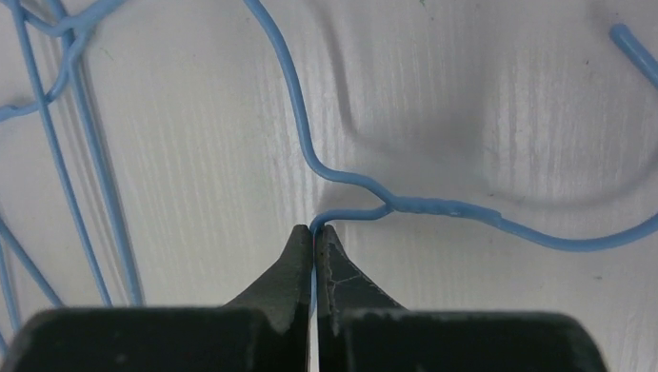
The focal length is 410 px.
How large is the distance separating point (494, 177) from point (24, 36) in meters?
0.19

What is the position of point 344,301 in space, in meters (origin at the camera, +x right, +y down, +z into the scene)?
(0.003, 0.022, 0.080)

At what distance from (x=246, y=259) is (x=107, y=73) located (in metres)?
0.10

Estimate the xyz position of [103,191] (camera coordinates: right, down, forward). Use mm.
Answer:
(-103, 3, 185)

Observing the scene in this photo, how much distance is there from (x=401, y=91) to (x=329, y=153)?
0.111 ft

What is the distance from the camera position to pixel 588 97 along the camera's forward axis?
4.80 inches

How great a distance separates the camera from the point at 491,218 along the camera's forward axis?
0.469ft

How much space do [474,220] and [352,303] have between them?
0.265 ft

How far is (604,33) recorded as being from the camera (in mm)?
115

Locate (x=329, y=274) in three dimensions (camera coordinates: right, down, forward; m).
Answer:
(0.000, 0.021, 0.096)

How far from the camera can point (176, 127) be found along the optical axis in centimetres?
16.4

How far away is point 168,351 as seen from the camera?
0.03 m

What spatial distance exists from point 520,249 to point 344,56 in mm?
90

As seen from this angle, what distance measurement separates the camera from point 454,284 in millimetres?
156

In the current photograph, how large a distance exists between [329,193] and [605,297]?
0.333 feet

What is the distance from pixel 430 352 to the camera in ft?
0.10

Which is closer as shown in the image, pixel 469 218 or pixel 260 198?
pixel 469 218

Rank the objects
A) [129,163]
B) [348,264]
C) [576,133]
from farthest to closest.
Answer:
[129,163] > [576,133] > [348,264]

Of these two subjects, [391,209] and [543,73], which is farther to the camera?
[391,209]

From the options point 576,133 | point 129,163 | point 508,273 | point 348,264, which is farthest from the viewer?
point 129,163

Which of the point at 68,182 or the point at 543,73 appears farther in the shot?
the point at 68,182

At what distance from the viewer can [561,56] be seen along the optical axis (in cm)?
12.0

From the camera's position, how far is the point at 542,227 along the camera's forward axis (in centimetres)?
13.9
